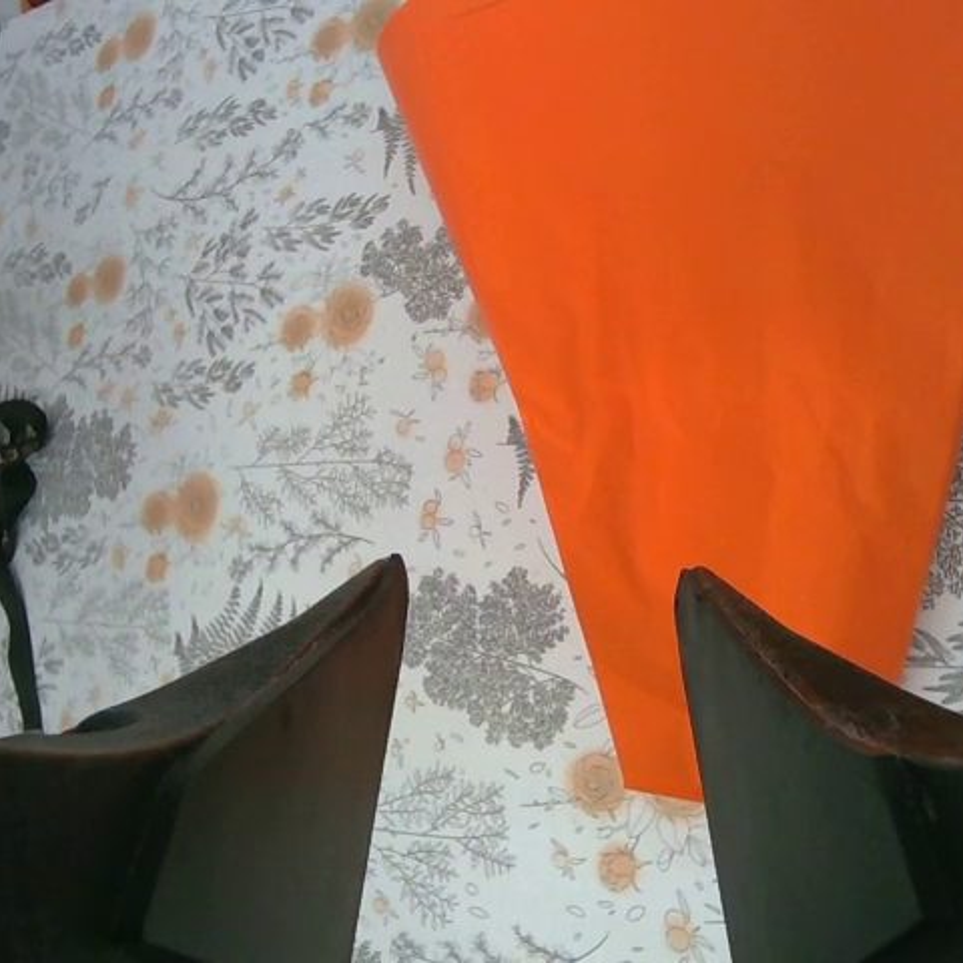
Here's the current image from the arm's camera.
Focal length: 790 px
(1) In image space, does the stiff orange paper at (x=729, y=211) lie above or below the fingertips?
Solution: Above.
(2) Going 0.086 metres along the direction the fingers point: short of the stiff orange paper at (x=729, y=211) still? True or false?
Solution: True.
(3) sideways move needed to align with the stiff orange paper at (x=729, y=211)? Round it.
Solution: 0.07 metres to the right.
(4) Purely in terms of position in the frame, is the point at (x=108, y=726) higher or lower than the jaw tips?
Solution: Lower.
